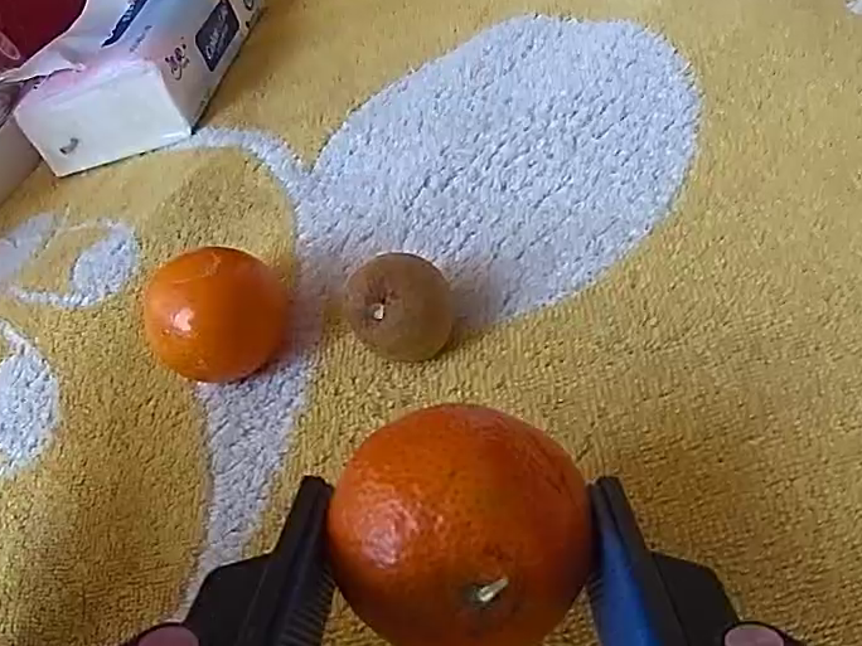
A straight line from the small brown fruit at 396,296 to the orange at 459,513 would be 0.09m long.
